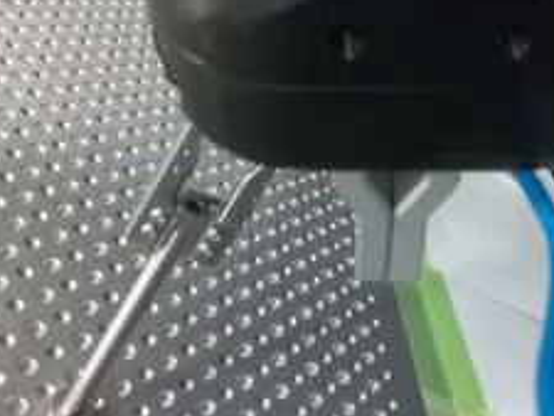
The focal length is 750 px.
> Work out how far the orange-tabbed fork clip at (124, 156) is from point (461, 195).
orange-tabbed fork clip not visible
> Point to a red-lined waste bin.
not visible
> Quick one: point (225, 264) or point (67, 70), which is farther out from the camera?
point (67, 70)
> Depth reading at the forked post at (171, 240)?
243 mm
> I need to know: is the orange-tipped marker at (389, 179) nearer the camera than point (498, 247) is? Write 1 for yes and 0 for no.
not in the image
